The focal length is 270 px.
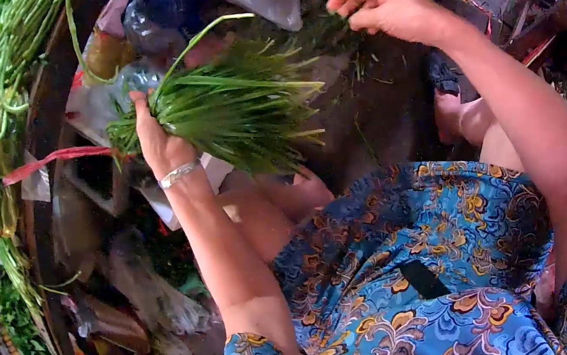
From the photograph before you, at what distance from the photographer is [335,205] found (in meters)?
0.465

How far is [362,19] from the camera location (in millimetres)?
239

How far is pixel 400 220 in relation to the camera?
0.445 m

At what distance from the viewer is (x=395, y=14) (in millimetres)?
211

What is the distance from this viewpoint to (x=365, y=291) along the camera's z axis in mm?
350

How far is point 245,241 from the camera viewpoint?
377mm

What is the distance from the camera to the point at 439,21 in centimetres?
18.4
